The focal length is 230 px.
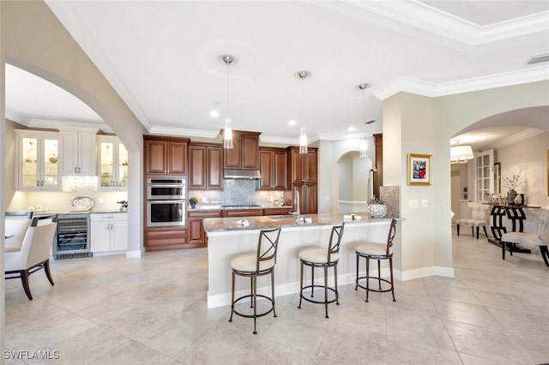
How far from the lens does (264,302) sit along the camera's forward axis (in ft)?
9.02

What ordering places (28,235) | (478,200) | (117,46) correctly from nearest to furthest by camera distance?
(117,46) < (28,235) < (478,200)

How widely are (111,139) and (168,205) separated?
2019 millimetres

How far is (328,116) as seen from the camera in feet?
15.6

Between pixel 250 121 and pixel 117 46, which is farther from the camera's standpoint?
pixel 250 121

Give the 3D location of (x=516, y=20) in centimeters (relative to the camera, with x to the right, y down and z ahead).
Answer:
(244, -164, 230)

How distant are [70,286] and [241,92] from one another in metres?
3.77

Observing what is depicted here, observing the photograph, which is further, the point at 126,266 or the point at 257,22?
the point at 126,266

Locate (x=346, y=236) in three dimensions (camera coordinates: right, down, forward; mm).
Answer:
(1065, 788, 3354)

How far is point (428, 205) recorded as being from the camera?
137 inches

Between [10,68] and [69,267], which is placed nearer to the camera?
[10,68]

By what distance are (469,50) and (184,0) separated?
300cm

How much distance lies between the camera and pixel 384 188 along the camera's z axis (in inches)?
143

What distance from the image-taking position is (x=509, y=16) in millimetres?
2258

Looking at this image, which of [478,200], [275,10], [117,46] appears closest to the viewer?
[275,10]

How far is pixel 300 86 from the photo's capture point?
11.1ft

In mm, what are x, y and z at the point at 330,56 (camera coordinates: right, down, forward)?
(639, -1439, 2596)

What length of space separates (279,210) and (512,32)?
492cm

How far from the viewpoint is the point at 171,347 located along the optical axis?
197 cm

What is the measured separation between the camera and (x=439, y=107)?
3471 mm

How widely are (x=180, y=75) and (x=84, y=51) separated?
100 centimetres

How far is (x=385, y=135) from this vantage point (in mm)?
3629

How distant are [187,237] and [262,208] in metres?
1.90
